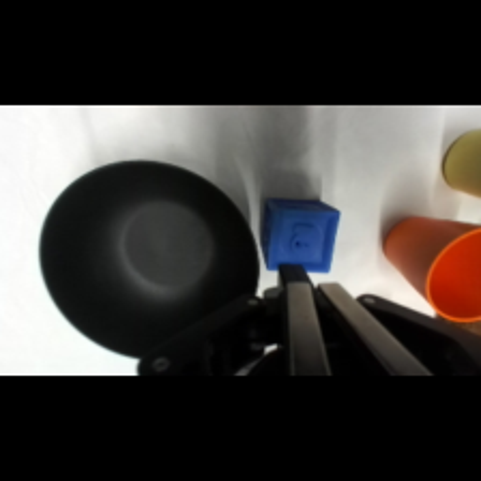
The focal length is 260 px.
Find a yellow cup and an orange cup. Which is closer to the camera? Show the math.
Yellow cup: at (462, 159), depth ≈ 23.3 cm
Orange cup: at (441, 273), depth ≈ 25.6 cm
Compare the depths: 23.3 < 25.6
Closer to the camera: yellow cup
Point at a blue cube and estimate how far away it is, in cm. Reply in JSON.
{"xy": [301, 232], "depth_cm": 21.6}
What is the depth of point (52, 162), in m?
0.242
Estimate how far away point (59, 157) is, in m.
0.241
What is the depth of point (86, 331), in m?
0.229
